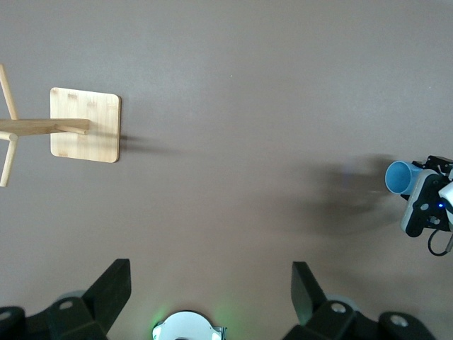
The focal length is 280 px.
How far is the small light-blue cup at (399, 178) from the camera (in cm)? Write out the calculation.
Actual size ≈ 7.3 cm
Edge pixels: (393, 193), (408, 162)
Size in pixels = √((408 - 393)² + (193 - 162)²) = 34 px
Depth = focal length × actual size / size in pixels = 280 × 7.3 / 34 = 60.1 cm
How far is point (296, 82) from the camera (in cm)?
62.3
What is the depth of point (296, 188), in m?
0.67
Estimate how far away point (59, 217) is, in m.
0.69
